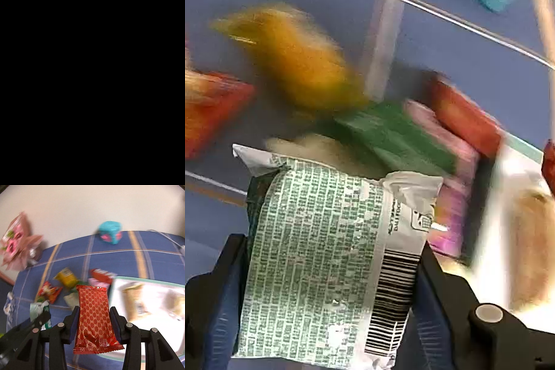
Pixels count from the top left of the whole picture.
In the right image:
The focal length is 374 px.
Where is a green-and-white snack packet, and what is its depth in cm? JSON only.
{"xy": [332, 259], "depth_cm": 9.7}
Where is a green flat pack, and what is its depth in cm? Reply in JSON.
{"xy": [392, 135], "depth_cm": 22.4}
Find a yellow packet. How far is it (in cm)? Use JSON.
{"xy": [305, 56], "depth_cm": 24.7}
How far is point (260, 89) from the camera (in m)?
0.273
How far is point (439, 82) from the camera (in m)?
0.258
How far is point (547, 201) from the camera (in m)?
0.241
